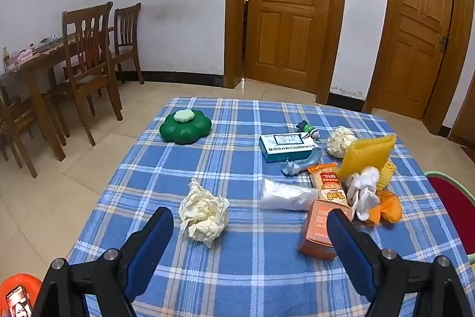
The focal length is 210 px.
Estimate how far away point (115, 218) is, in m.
0.231
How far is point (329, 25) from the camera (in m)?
1.486
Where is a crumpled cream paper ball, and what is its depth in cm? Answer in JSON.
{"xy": [203, 213], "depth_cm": 21.9}
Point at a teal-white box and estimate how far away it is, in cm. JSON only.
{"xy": [287, 146], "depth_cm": 33.9}
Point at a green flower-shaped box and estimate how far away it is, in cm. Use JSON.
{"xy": [185, 126], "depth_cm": 35.9}
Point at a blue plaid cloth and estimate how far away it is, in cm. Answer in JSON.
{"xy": [239, 286], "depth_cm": 18.4}
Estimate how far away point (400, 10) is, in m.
1.262
